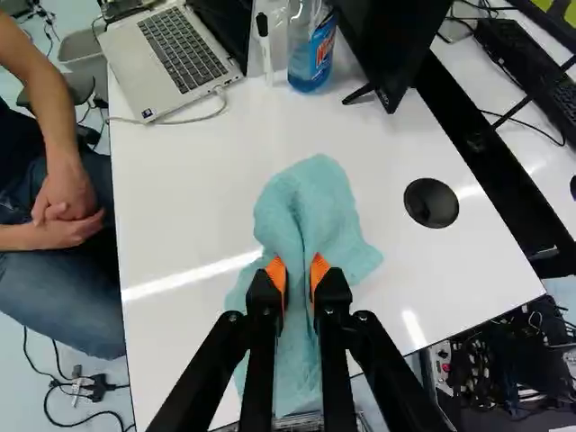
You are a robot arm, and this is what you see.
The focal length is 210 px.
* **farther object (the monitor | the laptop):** the laptop
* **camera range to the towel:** 6.4 inches
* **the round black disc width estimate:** 3.5 inches
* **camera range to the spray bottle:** 14.2 inches
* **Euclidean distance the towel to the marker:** 14.0 inches
